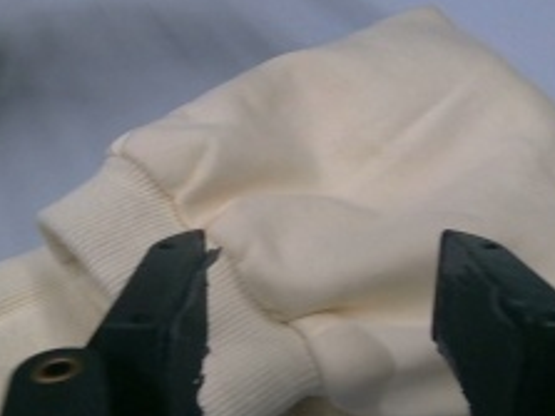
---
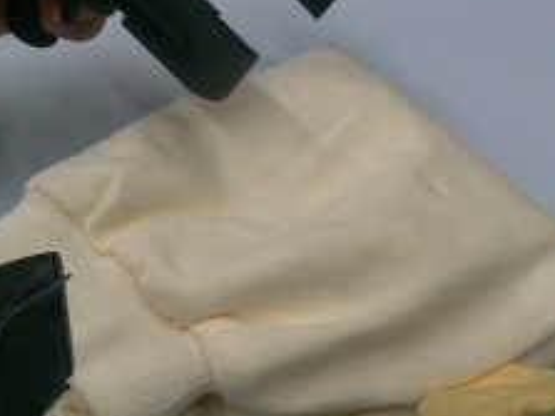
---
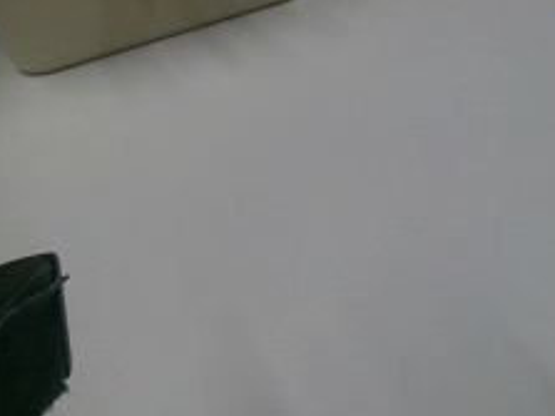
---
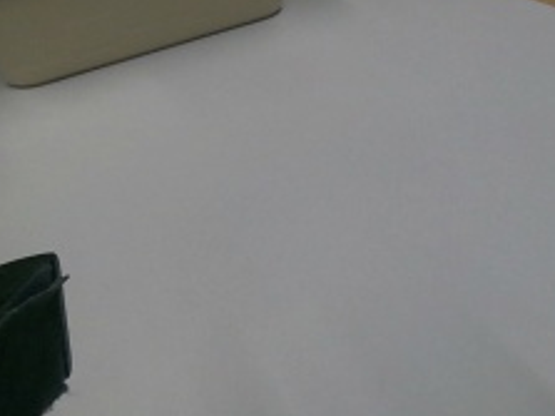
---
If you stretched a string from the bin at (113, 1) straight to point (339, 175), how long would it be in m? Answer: 0.236
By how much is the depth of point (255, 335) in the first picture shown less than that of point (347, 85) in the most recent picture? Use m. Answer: 0.242
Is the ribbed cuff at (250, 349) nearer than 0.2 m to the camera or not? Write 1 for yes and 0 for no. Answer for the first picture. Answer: 1
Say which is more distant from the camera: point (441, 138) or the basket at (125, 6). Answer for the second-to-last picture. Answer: basket at (125, 6)
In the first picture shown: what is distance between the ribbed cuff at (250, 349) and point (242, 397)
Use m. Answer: 0.012
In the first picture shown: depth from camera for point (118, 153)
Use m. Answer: 0.155
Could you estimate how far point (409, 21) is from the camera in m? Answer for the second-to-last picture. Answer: 0.410
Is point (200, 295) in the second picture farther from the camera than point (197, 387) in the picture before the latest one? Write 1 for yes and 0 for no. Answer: 0
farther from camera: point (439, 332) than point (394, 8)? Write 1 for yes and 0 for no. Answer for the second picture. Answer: 0
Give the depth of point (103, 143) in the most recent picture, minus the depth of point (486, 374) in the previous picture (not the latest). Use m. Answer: 0.162
